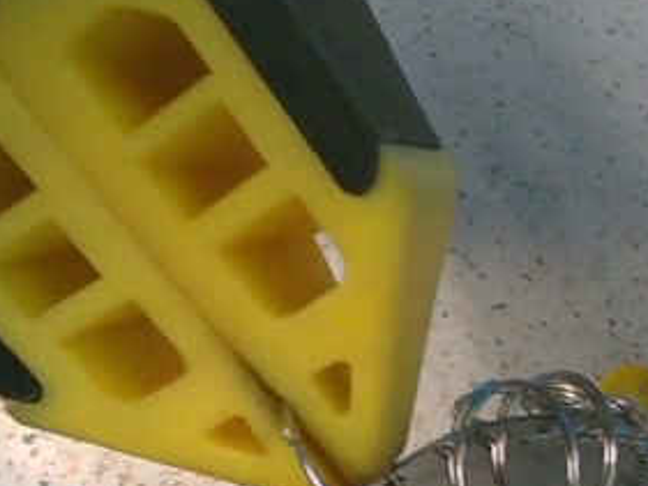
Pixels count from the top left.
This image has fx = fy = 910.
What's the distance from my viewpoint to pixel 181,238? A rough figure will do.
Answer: Estimated at 3 in.
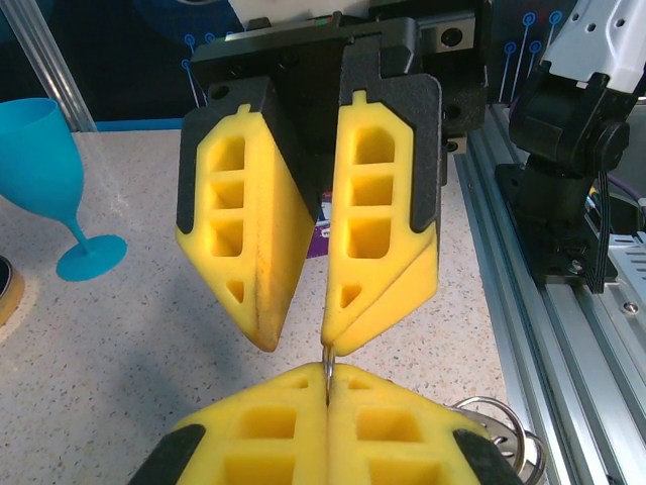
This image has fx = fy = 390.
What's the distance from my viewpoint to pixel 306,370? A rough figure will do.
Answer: Estimated at 3 in.
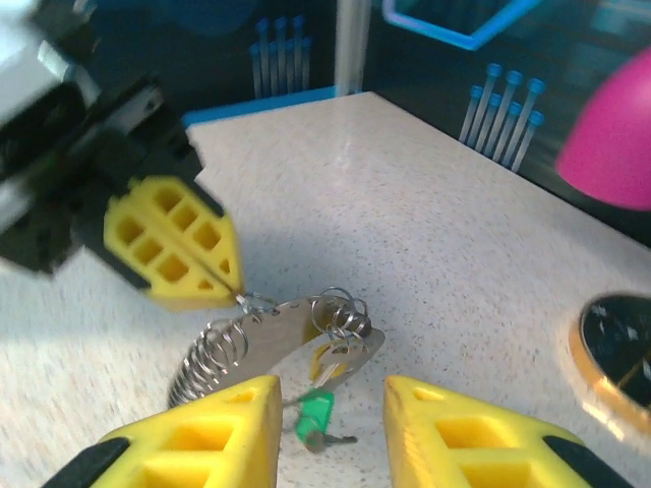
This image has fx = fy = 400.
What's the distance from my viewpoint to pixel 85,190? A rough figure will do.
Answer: Estimated at 7 in.
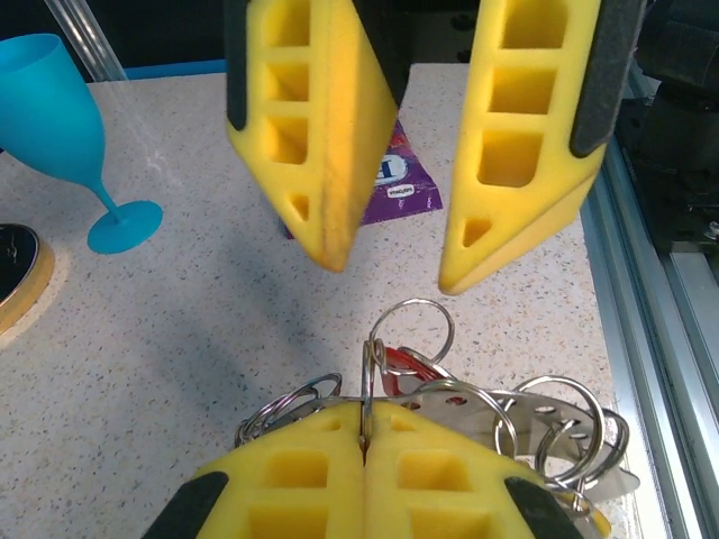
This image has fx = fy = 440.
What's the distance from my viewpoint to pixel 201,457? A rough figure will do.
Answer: Estimated at 10 in.
